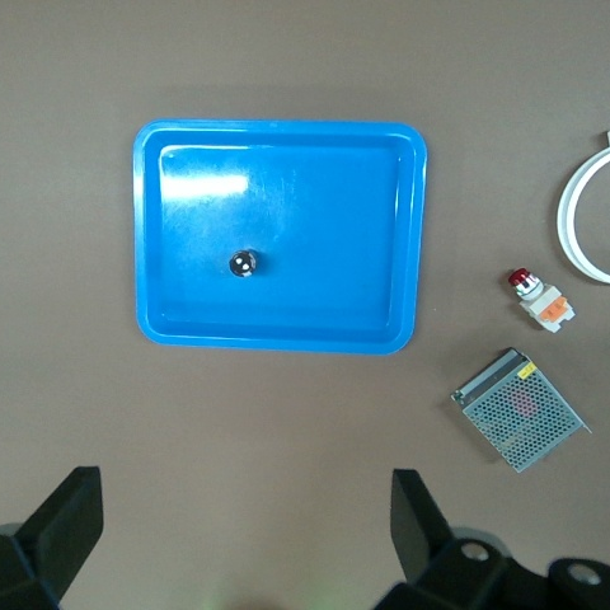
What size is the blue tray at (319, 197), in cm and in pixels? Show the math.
Real size ~ 33.4 cm
Edges: (135, 231), (419, 240)
Size in the image = sqrt((419 - 135)**2 + (240 - 231)**2) = 284 px
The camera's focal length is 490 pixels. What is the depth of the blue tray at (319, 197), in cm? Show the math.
Depth = focal length * real size / size in the image = 490 * 33.4 / 284 = 57.6 cm
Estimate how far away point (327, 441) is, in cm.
64.5
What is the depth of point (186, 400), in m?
0.647
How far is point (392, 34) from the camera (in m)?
0.553
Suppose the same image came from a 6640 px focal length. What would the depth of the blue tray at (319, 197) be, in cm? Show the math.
Depth = focal length * real size / size in the image = 6640 * 33.4 / 284 = 780.9 cm
